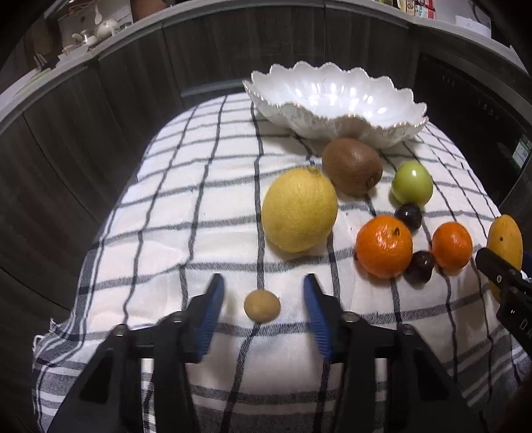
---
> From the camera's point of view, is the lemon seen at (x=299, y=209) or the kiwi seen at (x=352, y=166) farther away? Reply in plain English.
The farther one is the kiwi.
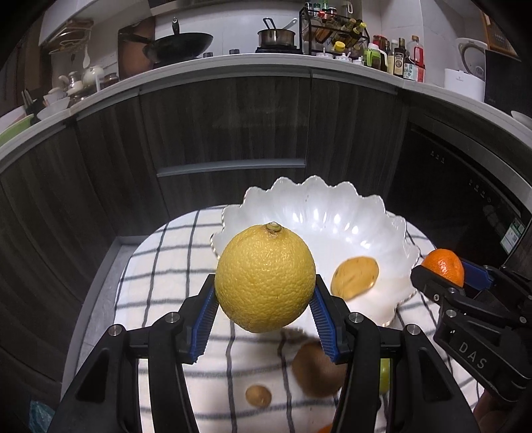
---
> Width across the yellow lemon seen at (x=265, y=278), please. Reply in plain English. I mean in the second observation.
4.7 centimeters or so.
